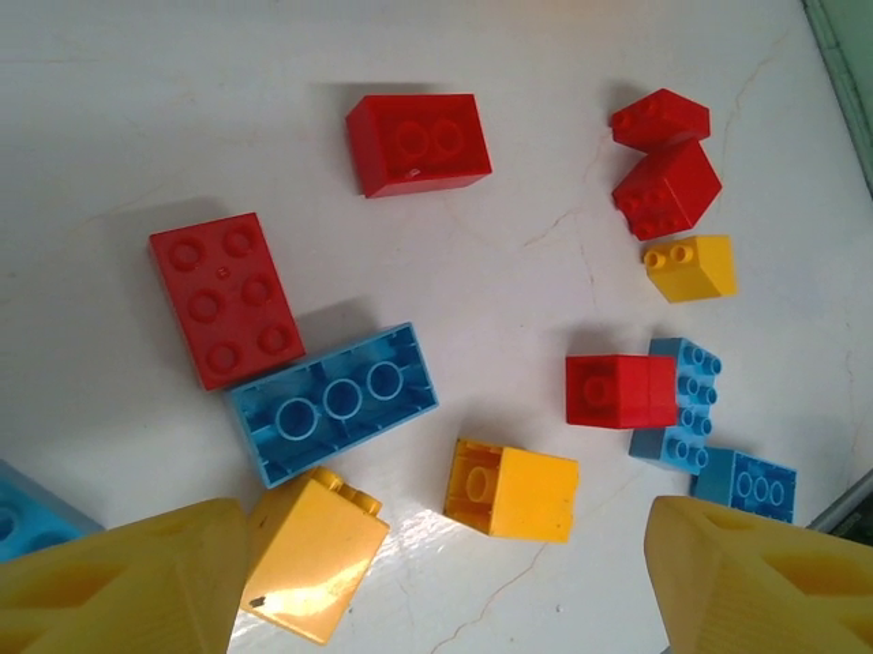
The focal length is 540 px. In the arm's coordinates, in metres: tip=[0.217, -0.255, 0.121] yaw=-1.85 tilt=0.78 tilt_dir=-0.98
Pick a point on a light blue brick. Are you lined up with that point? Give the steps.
Light blue brick: pixel (334, 401)
Spot straight below the gripper: (303, 471)
Gap right in the picture ~ 0.013 m
Gap up in the picture ~ 0.020 m
Picture right, in the arm's axes = (cos(yaw), sin(yaw)) = (cos(-1.85), sin(-1.85)) = (-0.276, -0.961)
Picture up, in the arm's axes = (-sin(yaw), cos(yaw)) = (0.961, -0.276)
Move = gap right * picture right + gap up * picture up = 0.013 * (-0.276, -0.961) + 0.020 * (0.961, -0.276) = (0.016, -0.018) m
New position = tip + move = (0.217, -0.255) + (0.016, -0.018) = (0.233, -0.273) m
Length of the move = sqrt(0.016**2 + (-0.018)**2) = 0.024 m
Lined up (within 0.02 m)? 0.024 >= 0.02, so no
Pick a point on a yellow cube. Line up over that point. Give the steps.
Yellow cube: pixel (512, 488)
Spot straight below the gripper: (303, 471)
Gap right in the picture ~ 0.075 m
Gap up in the picture ~ -0.012 m
Picture right, in the arm's axes = (cos(yaw), sin(yaw)) = (cos(-1.85), sin(-1.85)) = (-0.276, -0.961)
Picture up, in the arm's axes = (-sin(yaw), cos(yaw)) = (0.961, -0.276)
Move = gap right * picture right + gap up * picture up = 0.075 * (-0.276, -0.961) + (-0.012) * (0.961, -0.276) = (-0.032, -0.069) m
New position = tip + move = (0.217, -0.255) + (-0.032, -0.069) = (0.185, -0.324) m
Length of the move = sqrt((-0.032)**2 + (-0.069)**2) = 0.076 m
Lined up already (within 0.02 m)? 0.076 >= 0.02, so no
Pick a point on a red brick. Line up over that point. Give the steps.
Red brick: pixel (416, 143)
Spot straight below the gripper: (303, 471)
Gap right in the picture ~ 0.041 m
Gap up in the picture ~ 0.114 m
Picture right, in the arm's axes = (cos(yaw), sin(yaw)) = (cos(-1.85), sin(-1.85)) = (-0.276, -0.961)
Picture up, in the arm's axes = (-sin(yaw), cos(yaw)) = (0.961, -0.276)
Move = gap right * picture right + gap up * picture up = 0.041 * (-0.276, -0.961) + 0.114 * (0.961, -0.276) = (0.098, -0.071) m
New position = tip + move = (0.217, -0.255) + (0.098, -0.071) = (0.315, -0.326) m
Length of the move = sqrt(0.098**2 + (-0.071)**2) = 0.121 m
Lined up already (within 0.02 m)? 0.121 >= 0.02, so no
